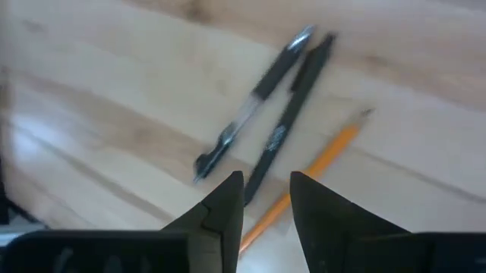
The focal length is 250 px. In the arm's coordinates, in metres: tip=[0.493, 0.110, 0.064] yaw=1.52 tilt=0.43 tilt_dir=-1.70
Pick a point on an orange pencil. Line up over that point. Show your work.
Orange pencil: at (323, 162)
Spot straight below the gripper: (301, 134)
Gap right in the image ~ 0.017 m
Gap up in the image ~ -0.016 m
Image right, in the arm's axes = (cos(yaw), sin(yaw)) = (cos(1.52), sin(1.52)) = (0.051, 0.999)
Image up, in the arm's axes = (-sin(yaw), cos(yaw)) = (-0.999, 0.051)
Move = gap right * image right + gap up * image up = 0.017 * (0.051, 0.999) + (-0.016) * (-0.999, 0.051) = (0.017, 0.016) m
Goal = tip + move = (0.493, 0.110) + (0.017, 0.016) = (0.510, 0.126) m
Distance to move = sqrt(0.017**2 + 0.016**2) = 0.023 m
Lined up already (within 0.02 m)? 0.023 >= 0.02, so no
